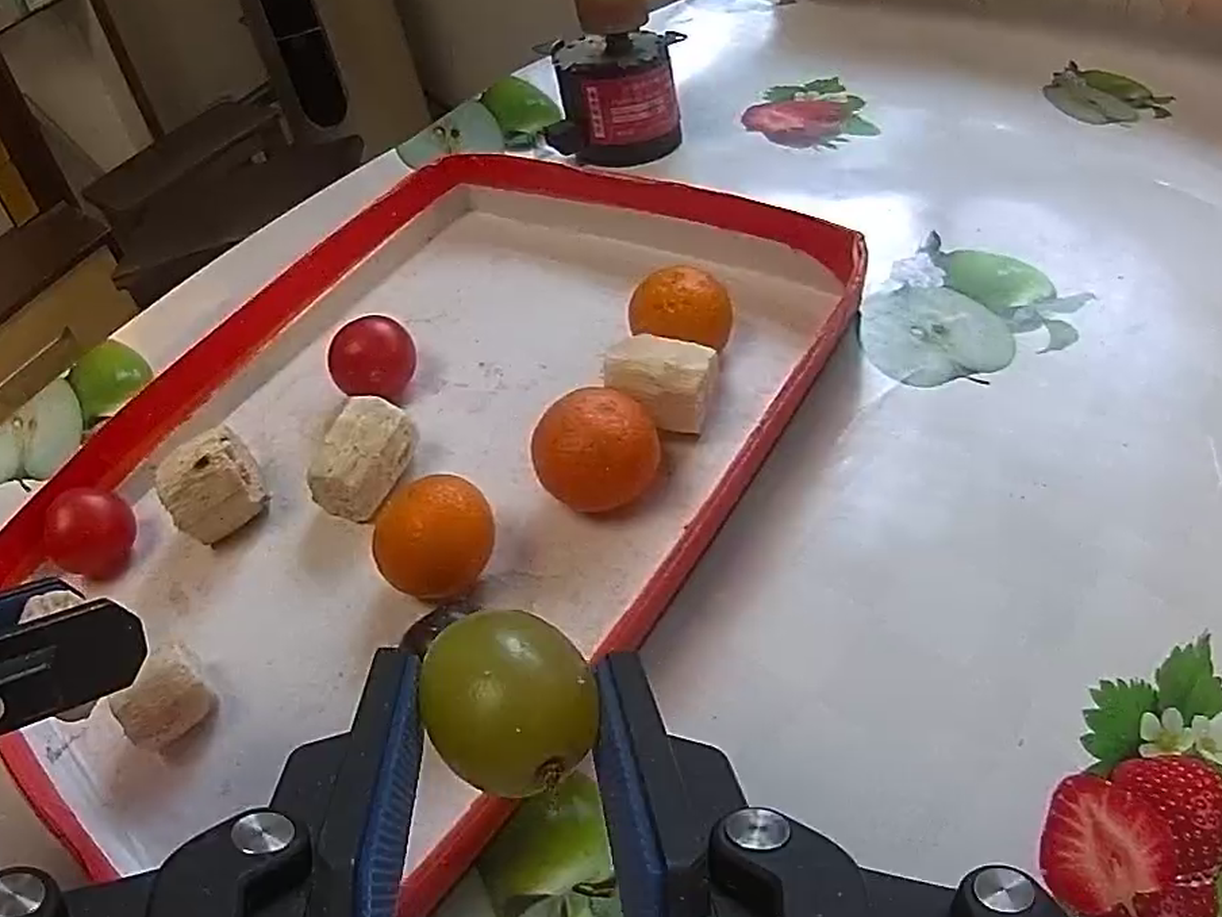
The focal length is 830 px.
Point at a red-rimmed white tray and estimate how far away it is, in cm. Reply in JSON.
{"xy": [504, 263], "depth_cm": 34.6}
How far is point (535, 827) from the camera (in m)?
0.185
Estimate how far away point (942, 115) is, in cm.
36.6
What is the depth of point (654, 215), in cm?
32.0
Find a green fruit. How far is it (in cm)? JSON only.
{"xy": [504, 685], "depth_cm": 10.6}
